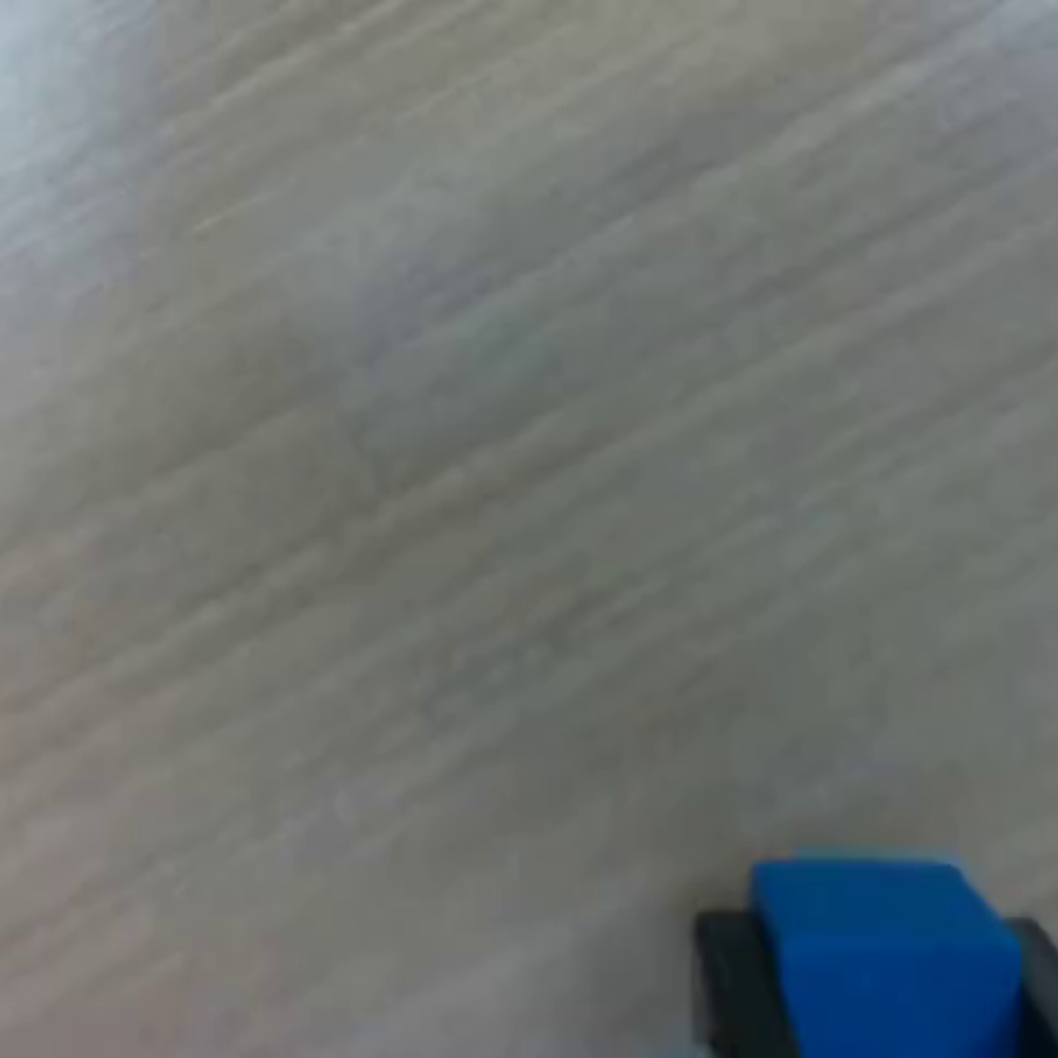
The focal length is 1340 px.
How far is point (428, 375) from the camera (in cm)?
17.1
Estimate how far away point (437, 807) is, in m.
0.178
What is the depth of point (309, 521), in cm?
17.3
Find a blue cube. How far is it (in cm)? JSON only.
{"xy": [898, 964], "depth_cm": 14.9}
